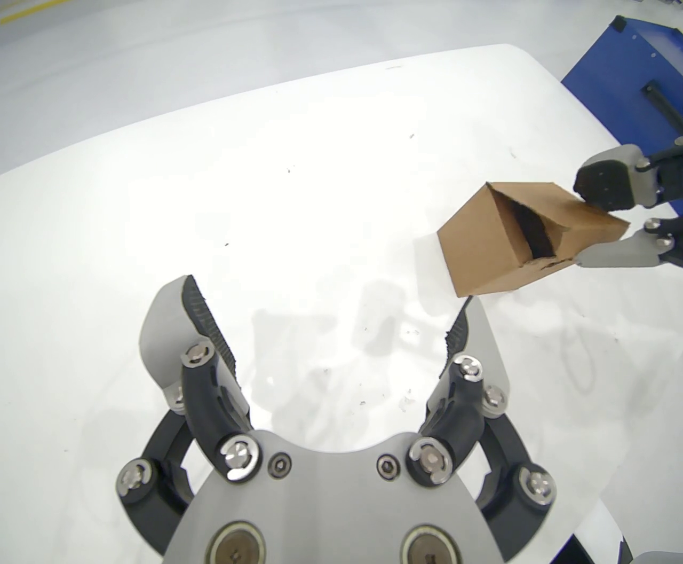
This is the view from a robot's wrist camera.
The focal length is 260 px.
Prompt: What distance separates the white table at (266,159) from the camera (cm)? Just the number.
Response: 28.0

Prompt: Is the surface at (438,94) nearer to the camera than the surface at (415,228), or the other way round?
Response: surface at (415,228)

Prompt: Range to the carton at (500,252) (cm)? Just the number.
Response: 20.7

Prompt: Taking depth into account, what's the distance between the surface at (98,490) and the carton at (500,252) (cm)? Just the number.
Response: 35.3

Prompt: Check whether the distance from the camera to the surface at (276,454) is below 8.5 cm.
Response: yes

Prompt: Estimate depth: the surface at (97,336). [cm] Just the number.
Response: 19.5

